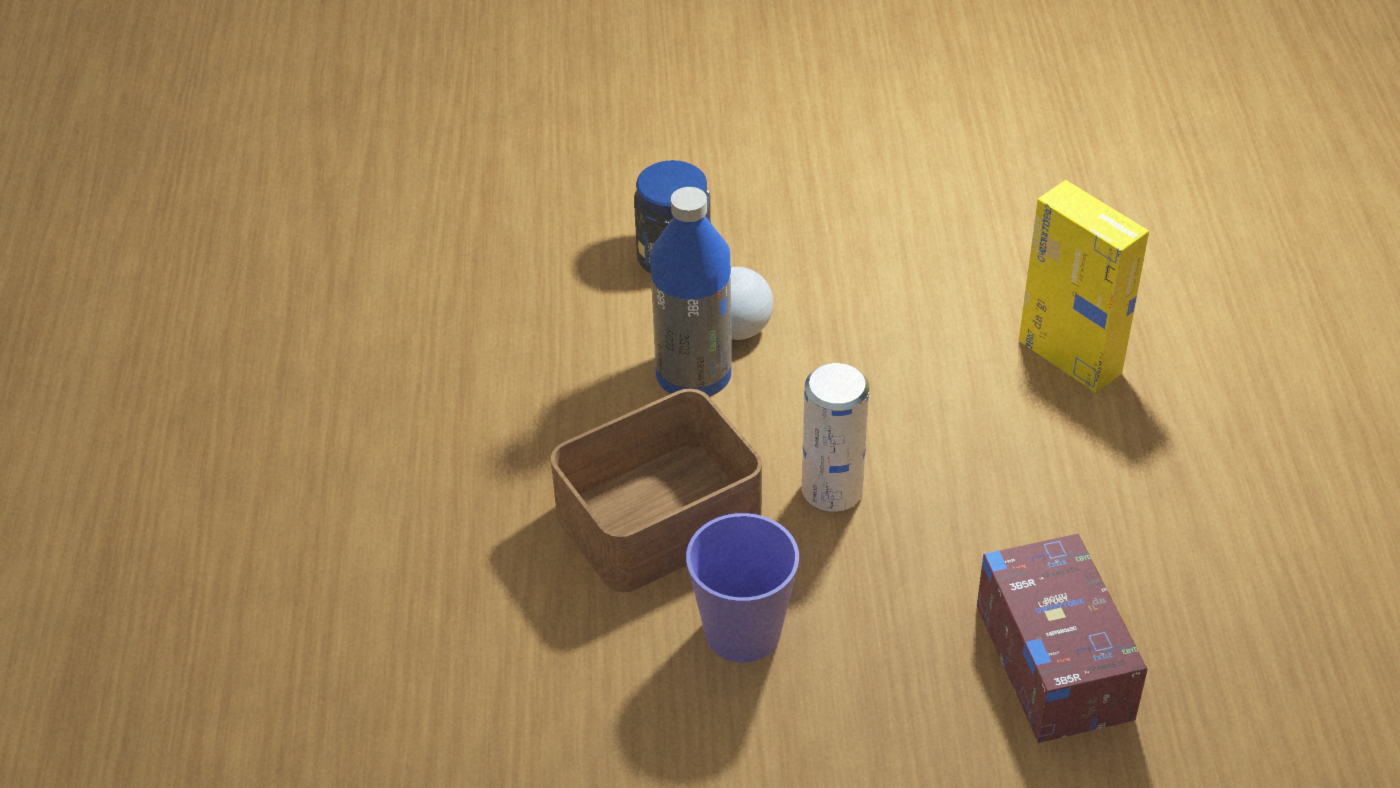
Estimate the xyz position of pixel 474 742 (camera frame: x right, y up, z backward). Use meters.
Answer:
(-0.175, -0.270, -1.559)

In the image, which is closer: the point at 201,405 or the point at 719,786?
the point at 719,786

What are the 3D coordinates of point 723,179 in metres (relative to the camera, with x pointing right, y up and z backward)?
(0.024, 0.216, -2.024)

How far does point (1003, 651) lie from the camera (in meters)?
1.591

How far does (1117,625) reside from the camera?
1.541 meters

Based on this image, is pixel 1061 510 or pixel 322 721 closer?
pixel 322 721

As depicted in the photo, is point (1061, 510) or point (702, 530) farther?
point (1061, 510)

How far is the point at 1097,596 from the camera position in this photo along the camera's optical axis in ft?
5.122

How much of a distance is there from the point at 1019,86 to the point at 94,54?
3.279ft

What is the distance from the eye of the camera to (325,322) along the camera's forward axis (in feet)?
6.198

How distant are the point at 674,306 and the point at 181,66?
0.748 meters

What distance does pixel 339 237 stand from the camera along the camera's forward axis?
1.973 m

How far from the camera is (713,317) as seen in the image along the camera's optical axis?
1745 mm

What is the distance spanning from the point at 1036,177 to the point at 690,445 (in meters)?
0.501

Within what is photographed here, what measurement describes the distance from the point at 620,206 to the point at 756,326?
24.6cm

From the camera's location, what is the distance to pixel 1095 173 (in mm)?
2020

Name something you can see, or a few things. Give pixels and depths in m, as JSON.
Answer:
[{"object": "bin", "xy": [652, 484], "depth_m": 1.737}, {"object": "cup", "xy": [742, 571], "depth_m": 1.624}]

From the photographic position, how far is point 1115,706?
5.050 ft
